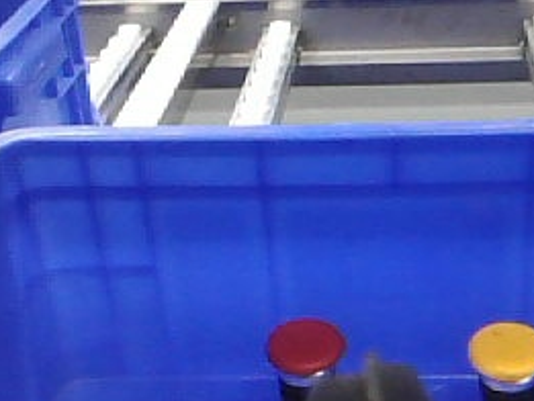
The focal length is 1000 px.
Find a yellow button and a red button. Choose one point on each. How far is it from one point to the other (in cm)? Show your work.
Yellow button: pixel (508, 352), depth ~ 47.0 cm
Red button: pixel (303, 346), depth ~ 48.3 cm
Offset in the image plane ~ 9.7 cm
Depth offset = 48.3 - 47.0 = 1.3 cm
Distance = sqrt(offset in the image plane**2 + depth offset**2) = sqrt(9.7**2 + 1.3**2) = 9.8 cm
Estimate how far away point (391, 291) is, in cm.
54.1
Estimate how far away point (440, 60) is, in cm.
112.6
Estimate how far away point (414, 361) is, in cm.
56.3
